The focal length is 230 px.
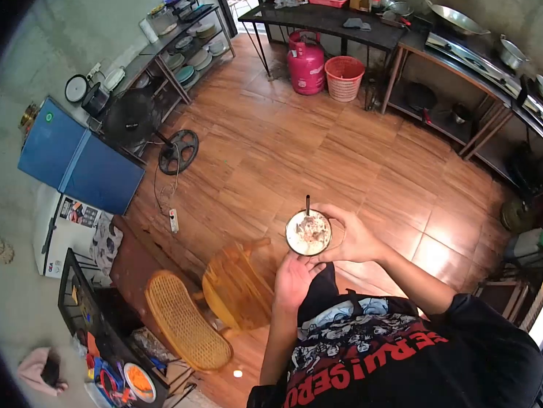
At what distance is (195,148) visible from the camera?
1.949 meters

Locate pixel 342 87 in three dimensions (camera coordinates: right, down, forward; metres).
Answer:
(0.523, -0.925, 1.534)

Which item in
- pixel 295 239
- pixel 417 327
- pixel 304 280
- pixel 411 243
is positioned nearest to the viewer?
pixel 417 327

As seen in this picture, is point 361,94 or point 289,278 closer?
point 289,278

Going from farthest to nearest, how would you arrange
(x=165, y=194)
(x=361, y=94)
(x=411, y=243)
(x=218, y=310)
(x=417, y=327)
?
(x=165, y=194), (x=361, y=94), (x=411, y=243), (x=218, y=310), (x=417, y=327)

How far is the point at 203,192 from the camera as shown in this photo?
1.812 meters

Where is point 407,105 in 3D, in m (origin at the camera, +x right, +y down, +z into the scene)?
(1.063, -0.823, 1.458)

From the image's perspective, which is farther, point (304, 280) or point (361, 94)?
point (361, 94)

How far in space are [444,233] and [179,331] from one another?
1746 millimetres

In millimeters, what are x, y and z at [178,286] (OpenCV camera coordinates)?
(-445, 371, 936)

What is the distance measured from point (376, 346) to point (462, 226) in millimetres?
1610

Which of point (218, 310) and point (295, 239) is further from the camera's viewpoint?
point (218, 310)

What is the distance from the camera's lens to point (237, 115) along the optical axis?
1.974m

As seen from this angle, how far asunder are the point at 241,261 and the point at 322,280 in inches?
20.04

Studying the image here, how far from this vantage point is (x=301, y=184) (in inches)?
64.51

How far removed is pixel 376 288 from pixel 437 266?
49.3cm

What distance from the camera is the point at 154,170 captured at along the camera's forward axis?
6.609ft

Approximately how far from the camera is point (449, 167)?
4.489 feet

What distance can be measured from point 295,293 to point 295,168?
1334mm

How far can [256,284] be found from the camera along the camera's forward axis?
42.69 inches

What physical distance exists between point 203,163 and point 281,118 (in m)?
0.786

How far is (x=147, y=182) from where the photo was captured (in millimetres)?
2016

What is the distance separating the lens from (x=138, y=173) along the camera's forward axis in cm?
192.9
